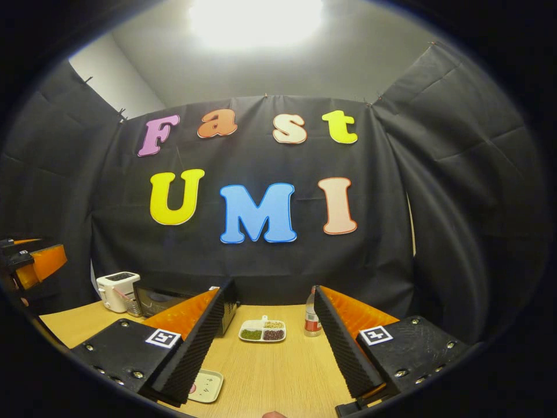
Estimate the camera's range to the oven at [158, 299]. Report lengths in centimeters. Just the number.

43.1

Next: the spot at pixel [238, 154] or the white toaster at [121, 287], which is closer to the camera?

white toaster at [121, 287]

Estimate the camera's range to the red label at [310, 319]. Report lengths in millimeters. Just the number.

470

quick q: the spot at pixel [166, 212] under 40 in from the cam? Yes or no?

Yes.

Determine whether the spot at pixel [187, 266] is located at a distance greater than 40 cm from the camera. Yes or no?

Yes.

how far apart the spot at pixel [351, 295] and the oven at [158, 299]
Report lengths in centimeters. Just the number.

79.3

